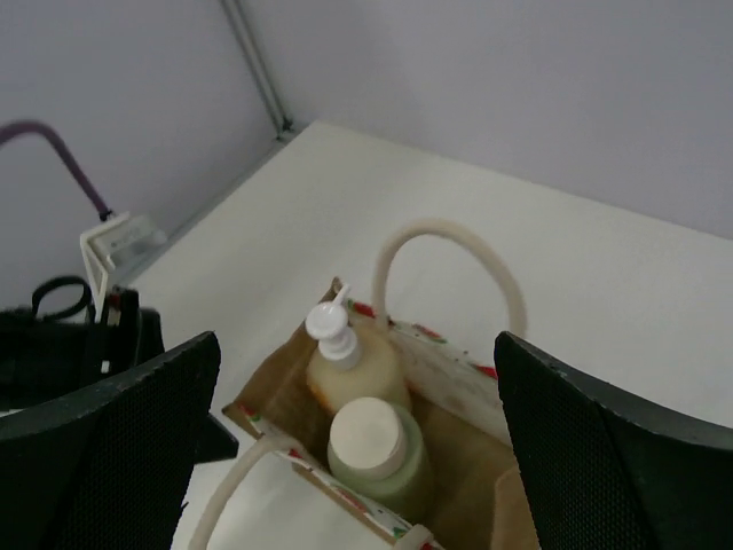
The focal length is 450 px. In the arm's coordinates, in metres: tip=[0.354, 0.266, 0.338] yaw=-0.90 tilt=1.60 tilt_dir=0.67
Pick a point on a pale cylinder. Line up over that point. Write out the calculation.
Pale cylinder: pixel (372, 450)
Going straight down, the gripper lands at: (441, 544)
Error right in the picture ≈ -0.027 m
Error up in the picture ≈ 0.024 m
Picture right, in the arm's axes = (cos(yaw), sin(yaw)) = (cos(-0.90), sin(-0.90)) = (0.622, -0.783)
Picture up, in the arm's axes = (-sin(yaw), cos(yaw)) = (0.783, 0.622)
Move = error right × picture right + error up × picture up = -0.027 × (0.622, -0.783) + 0.024 × (0.783, 0.622) = (0.002, 0.036) m
New position = tip + move = (0.354, 0.266) + (0.002, 0.036) = (0.356, 0.302) m
Distance to move = √(0.002² + 0.036²) = 0.036 m
Lined up before the move (within 0.02 m)? 0.036 ≥ 0.02, so no
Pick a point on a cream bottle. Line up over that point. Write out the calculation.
Cream bottle: pixel (349, 367)
Going straight down, the gripper lands at: (441, 544)
Error right in the picture ≈ -0.048 m
Error up in the picture ≈ 0.098 m
Picture right, in the arm's axes = (cos(yaw), sin(yaw)) = (cos(-0.90), sin(-0.90)) = (0.622, -0.783)
Picture up, in the arm's axes = (-sin(yaw), cos(yaw)) = (0.783, 0.622)
Move = error right × picture right + error up × picture up = -0.048 × (0.622, -0.783) + 0.098 × (0.783, 0.622) = (0.047, 0.099) m
New position = tip + move = (0.354, 0.266) + (0.047, 0.099) = (0.401, 0.365) m
Distance to move = √(0.047² + 0.099²) = 0.110 m
Lined up before the move (within 0.02 m)? 0.110 ≥ 0.02, so no
